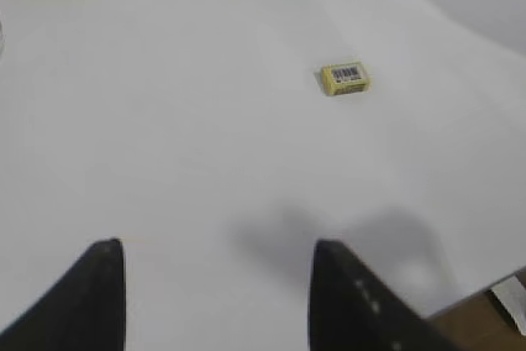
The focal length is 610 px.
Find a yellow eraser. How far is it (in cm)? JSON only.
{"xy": [347, 78], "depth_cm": 44.6}
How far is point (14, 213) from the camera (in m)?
0.371
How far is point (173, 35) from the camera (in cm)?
47.3
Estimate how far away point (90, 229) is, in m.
0.368
